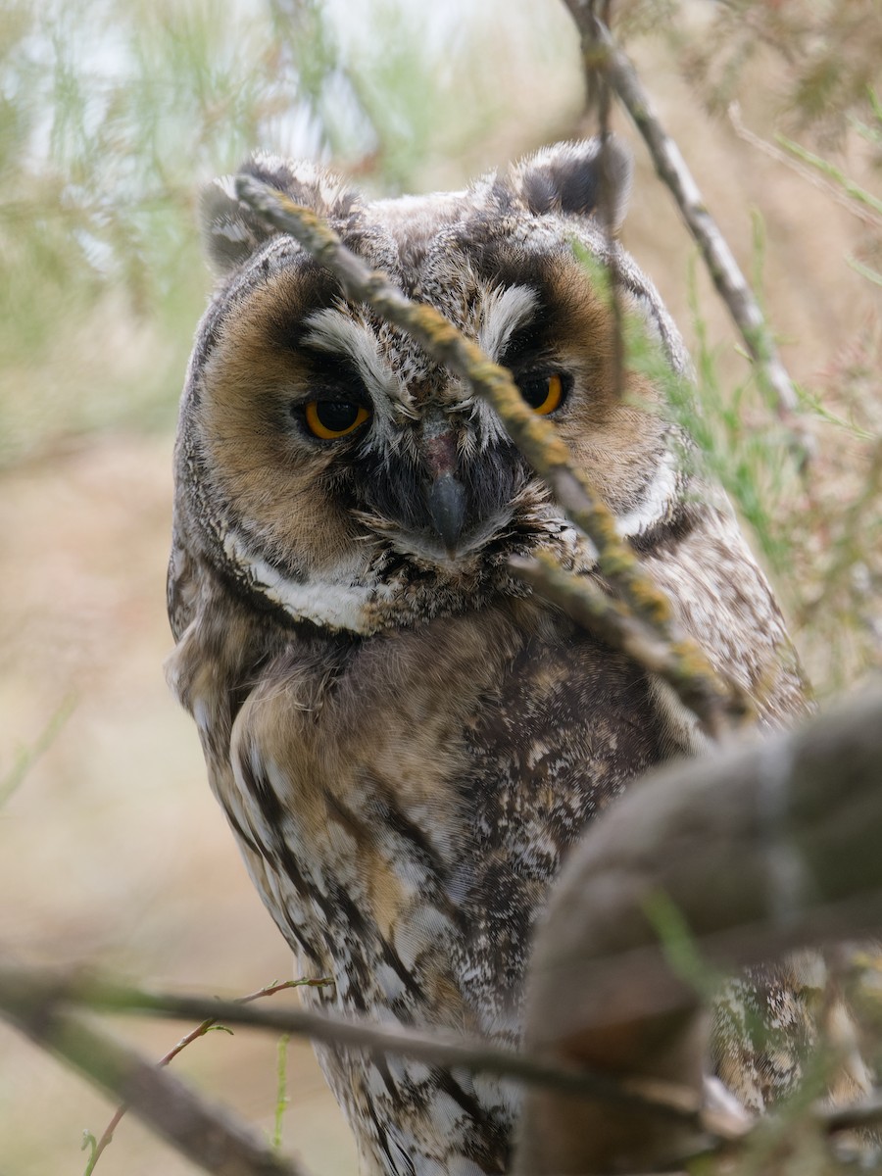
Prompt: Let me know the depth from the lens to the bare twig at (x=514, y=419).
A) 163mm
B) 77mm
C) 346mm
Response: C) 346mm

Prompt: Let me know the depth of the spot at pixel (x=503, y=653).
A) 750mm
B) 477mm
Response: B) 477mm

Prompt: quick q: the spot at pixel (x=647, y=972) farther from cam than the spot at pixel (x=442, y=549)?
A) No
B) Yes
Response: A) No

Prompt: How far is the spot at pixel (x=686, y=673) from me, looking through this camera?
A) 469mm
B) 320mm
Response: B) 320mm

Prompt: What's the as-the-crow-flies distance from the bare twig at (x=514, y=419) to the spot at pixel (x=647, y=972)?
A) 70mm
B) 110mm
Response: B) 110mm

